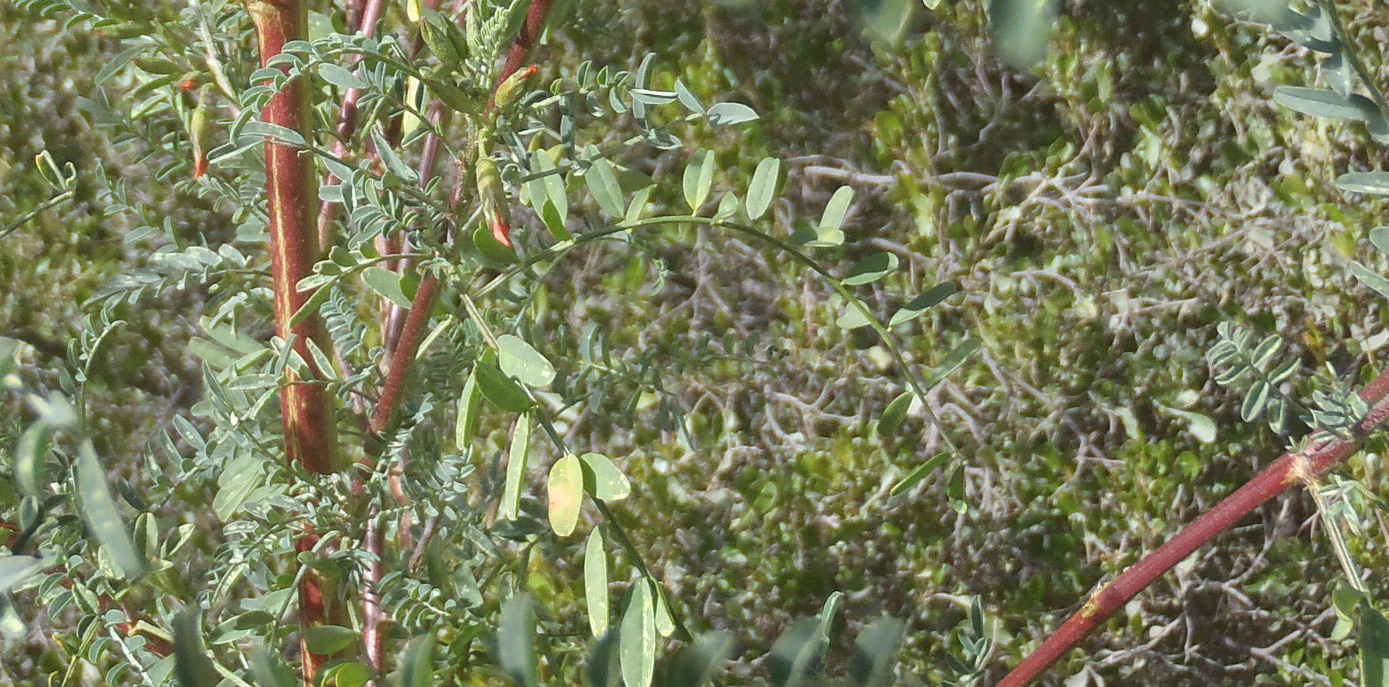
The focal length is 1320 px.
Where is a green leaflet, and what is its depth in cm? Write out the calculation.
Pixel: (104, 513)
Endpoints: (78, 447), (132, 576)
Size in pixels = sqrt((132 - 78)^2 + (576 - 447)^2) = 140 px
Real size: about 1.7 cm
Distance = focal length * real size / size in pixels = 1320 * 1.7 / 140 = 16.0 cm
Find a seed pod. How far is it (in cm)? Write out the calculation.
Pixel: (200, 133)
Endpoints: (199, 178), (205, 87)
Size in pixels = sqrt((205 - 199)^2 + (178 - 87)^2) = 91 px
Real size: about 1.8 cm
Distance = focal length * real size / size in pixels = 1320 * 1.8 / 91 = 26.1 cm
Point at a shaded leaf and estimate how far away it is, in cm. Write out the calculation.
Pixel: (596, 583)
Endpoints: (593, 529), (599, 636)
Size in pixels = sqrt((599 - 593)^2 + (636 - 529)^2) = 107 px
Real size: about 1.8 cm
Distance = focal length * real size / size in pixels = 1320 * 1.8 / 107 = 22.2 cm
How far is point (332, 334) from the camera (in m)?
0.295
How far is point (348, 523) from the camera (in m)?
0.295
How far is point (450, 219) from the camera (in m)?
0.255
